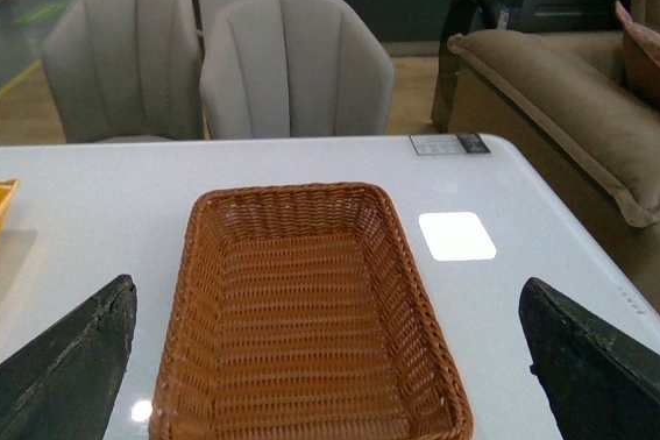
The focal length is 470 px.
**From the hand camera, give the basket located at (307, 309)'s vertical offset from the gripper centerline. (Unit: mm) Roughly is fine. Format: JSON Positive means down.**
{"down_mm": 305}

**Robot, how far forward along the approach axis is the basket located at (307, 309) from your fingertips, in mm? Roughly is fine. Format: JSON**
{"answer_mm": 299}

